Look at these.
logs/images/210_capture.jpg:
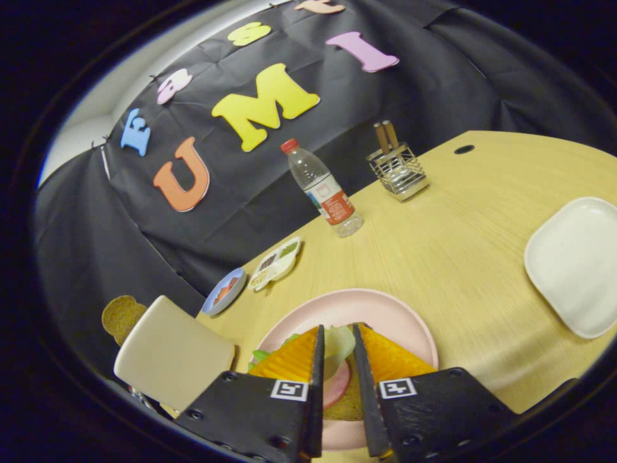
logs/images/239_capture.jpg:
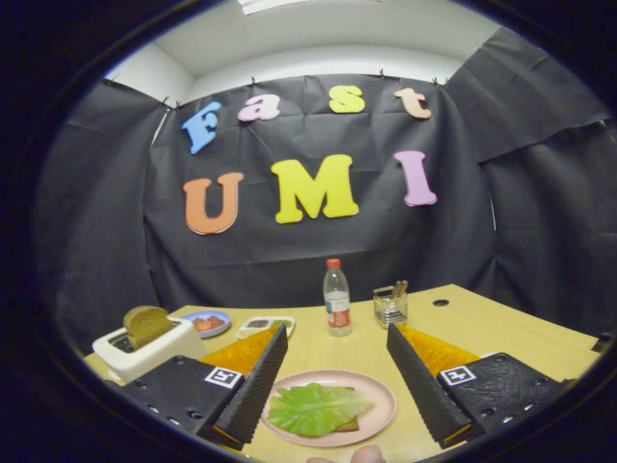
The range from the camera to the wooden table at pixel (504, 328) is 24 centimetres.
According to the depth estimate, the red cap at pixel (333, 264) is 47 centimetres from the camera.
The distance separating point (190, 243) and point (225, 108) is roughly 83 centimetres.
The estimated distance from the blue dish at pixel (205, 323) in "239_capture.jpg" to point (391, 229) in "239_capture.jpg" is 83 centimetres.
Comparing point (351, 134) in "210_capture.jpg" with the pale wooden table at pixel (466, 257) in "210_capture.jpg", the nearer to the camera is the pale wooden table at pixel (466, 257) in "210_capture.jpg".
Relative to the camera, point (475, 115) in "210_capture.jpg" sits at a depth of 49 centimetres.
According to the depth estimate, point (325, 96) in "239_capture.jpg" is 86 centimetres from the camera.
